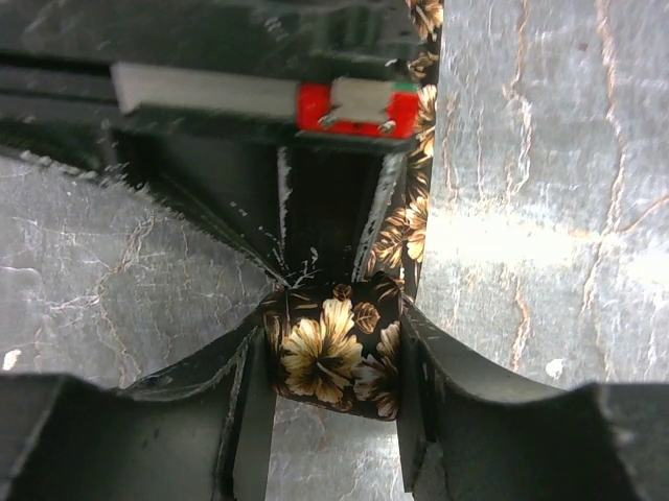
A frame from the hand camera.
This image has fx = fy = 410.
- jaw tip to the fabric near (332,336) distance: 0.04 metres.
